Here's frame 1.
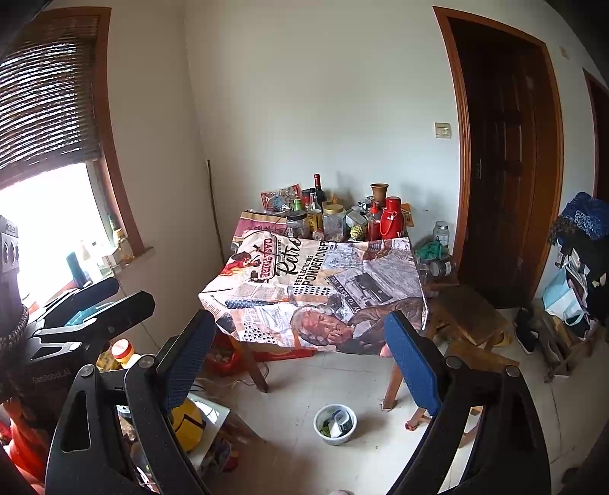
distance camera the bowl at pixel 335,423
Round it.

The camera is 33 inches from the bowl at pixel 335,423.

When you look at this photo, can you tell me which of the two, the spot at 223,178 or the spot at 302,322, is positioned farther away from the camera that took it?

the spot at 223,178

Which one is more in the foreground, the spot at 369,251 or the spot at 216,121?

I'd say the spot at 369,251.

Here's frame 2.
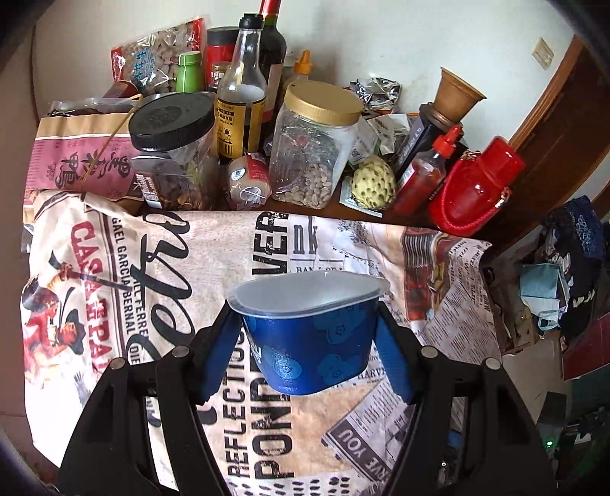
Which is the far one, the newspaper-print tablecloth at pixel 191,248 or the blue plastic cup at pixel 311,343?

That would be the newspaper-print tablecloth.

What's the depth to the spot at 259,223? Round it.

I'd estimate 12 inches.

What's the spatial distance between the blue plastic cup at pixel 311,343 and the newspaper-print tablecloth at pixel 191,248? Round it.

approx 9 inches

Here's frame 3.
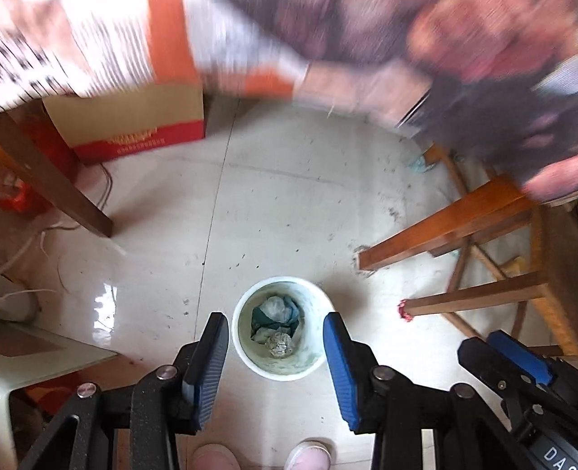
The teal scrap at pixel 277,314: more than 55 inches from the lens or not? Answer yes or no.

No

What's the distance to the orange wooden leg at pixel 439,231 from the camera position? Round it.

It's 16 inches away.

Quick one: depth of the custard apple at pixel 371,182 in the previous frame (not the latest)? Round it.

Somewhere near 12 inches.

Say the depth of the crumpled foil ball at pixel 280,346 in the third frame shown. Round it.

Roughly 22 inches from the viewpoint.

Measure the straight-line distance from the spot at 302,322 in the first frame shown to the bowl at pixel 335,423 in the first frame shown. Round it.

~23 inches

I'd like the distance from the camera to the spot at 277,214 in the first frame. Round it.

Roughly 47 inches from the viewpoint.

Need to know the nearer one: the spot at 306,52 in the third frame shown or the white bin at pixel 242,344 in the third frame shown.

Looks like the spot at 306,52 in the third frame shown.

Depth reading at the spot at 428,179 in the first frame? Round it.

The depth is 43 inches.

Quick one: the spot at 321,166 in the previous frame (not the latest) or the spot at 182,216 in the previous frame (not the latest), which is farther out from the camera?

the spot at 321,166 in the previous frame (not the latest)

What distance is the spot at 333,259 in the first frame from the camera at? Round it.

It's about 36 inches away.

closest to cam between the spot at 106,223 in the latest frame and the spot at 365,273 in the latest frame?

The spot at 106,223 in the latest frame is closer to the camera.

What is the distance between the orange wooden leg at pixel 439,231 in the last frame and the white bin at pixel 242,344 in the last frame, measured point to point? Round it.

About 15 inches apart.

